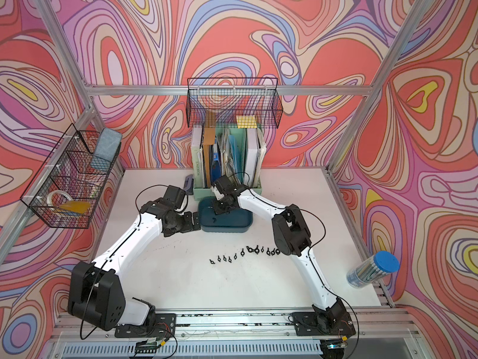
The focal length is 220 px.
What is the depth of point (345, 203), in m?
1.14
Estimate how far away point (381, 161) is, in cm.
88.4
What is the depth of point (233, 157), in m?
0.93
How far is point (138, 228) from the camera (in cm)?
52.7
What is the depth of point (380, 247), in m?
0.90
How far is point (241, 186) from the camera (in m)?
0.81
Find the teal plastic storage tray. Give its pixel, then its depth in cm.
(234, 219), 101.3 cm
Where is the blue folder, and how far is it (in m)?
(216, 168), 0.978 m
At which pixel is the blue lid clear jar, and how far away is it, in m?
(376, 267), 0.698 m
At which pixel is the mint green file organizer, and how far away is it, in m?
(217, 152), 0.982 m
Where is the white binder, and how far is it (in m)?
(251, 159), 0.971 m
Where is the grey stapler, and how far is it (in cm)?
(188, 188), 107.8 cm
